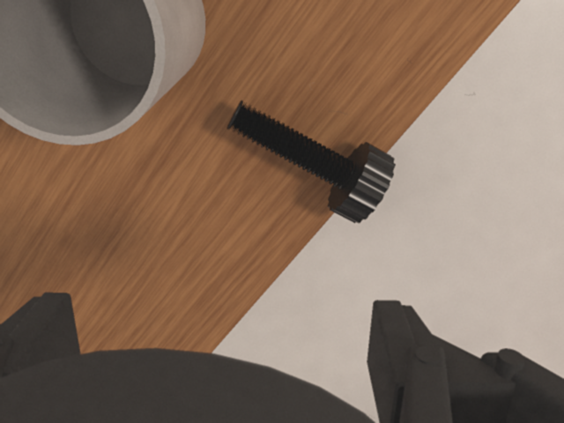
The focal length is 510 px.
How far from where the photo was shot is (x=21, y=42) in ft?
0.626

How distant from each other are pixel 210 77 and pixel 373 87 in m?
0.081

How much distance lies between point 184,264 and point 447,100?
6.66 inches

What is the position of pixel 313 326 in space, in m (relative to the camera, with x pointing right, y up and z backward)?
(0.019, -0.071, -0.315)

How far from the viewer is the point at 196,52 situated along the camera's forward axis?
0.761 ft

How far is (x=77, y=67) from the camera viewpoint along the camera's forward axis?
22.9 centimetres

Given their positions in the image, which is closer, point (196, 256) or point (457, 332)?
point (196, 256)

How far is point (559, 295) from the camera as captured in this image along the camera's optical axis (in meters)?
0.307

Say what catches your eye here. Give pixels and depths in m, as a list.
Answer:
- bolt (350,176): 0.246 m

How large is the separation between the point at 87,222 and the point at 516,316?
0.261 m

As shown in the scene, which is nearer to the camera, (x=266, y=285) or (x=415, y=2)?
(x=415, y=2)

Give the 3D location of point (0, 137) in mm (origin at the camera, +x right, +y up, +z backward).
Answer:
(-146, 39, -264)

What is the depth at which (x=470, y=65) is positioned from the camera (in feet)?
0.825

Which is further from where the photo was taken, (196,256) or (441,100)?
(196,256)

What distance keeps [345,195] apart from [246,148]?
60 mm

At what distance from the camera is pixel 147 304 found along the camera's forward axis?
30.6cm

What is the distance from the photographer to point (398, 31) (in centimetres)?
24.4

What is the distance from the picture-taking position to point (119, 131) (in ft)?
0.544
